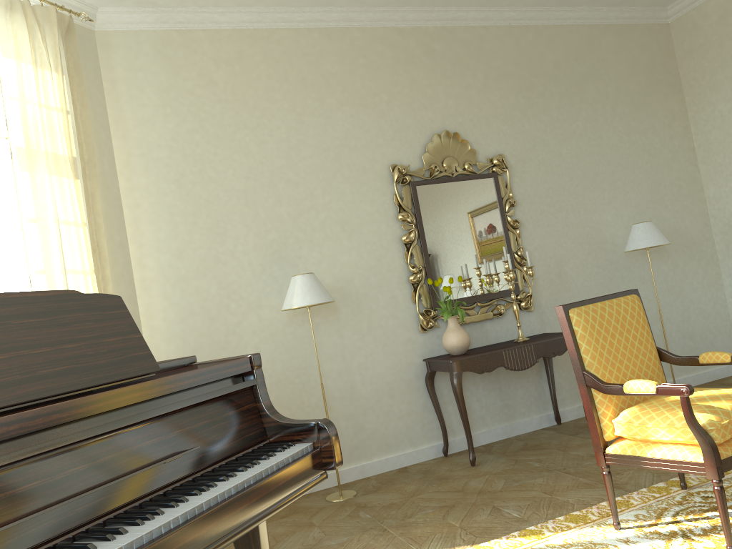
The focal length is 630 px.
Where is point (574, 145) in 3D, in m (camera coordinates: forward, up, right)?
(5.73, 1.17, 1.88)

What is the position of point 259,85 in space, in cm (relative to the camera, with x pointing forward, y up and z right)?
(480, 143, -80)

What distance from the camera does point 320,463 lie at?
79.4 inches

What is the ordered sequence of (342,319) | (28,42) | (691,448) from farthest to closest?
(342,319) > (28,42) > (691,448)

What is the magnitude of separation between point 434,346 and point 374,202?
124 centimetres

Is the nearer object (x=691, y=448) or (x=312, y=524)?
(x=691, y=448)

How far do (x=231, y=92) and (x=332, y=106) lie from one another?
0.78 m

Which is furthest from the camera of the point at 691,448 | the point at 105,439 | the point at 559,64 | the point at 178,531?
the point at 559,64

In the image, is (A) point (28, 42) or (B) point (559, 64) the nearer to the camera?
(A) point (28, 42)

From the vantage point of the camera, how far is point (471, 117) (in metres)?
5.40

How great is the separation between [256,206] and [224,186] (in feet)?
0.90

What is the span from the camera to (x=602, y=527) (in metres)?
3.05

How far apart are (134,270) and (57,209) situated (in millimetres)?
788

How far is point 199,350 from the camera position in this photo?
14.6ft

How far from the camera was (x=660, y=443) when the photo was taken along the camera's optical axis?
111 inches

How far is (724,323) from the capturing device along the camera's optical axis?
610 centimetres

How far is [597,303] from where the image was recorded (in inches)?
126

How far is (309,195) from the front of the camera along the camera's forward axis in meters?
4.84

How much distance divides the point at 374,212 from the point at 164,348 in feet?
6.16

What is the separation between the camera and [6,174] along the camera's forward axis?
397 centimetres

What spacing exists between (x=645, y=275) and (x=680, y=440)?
345 cm

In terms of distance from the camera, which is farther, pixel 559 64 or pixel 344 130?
pixel 559 64

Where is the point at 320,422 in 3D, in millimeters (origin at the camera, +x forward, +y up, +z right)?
(2033, -473, -146)
